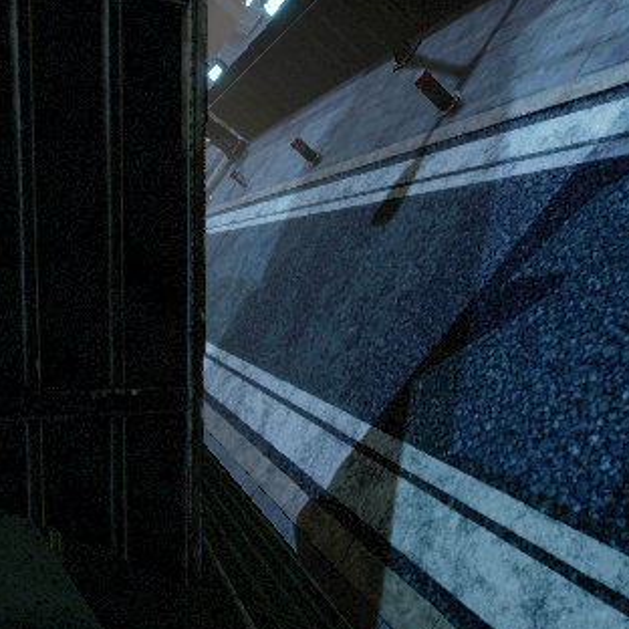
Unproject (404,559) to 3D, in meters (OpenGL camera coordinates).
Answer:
(0.64, -1.73, -4.35)

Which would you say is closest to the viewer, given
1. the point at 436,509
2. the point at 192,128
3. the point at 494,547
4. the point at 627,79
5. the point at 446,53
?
the point at 192,128

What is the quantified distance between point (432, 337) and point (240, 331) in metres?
5.57

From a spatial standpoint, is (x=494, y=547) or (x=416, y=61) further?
(x=416, y=61)

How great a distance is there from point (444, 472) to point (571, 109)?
3.77 metres

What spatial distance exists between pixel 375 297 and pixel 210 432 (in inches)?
133

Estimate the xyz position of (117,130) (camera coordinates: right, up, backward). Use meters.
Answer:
(-0.33, 0.32, -1.21)

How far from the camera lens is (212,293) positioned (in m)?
14.2

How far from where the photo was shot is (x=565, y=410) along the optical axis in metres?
3.87

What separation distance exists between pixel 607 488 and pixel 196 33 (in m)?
3.08

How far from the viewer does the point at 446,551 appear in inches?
158

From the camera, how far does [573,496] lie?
11.3 feet

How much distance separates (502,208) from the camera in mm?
6002

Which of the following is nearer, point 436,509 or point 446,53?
point 436,509

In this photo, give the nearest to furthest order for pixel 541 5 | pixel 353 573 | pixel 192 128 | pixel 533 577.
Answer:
pixel 192 128
pixel 533 577
pixel 353 573
pixel 541 5

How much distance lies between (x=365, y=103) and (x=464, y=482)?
32.5 ft

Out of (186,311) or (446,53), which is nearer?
(186,311)

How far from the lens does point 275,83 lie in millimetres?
18034

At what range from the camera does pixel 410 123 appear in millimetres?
9760

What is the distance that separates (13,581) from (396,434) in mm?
4533

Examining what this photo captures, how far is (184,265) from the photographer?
4.13 feet

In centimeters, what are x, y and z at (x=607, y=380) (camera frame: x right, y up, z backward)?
(179, -41, -373)

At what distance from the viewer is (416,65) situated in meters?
11.3
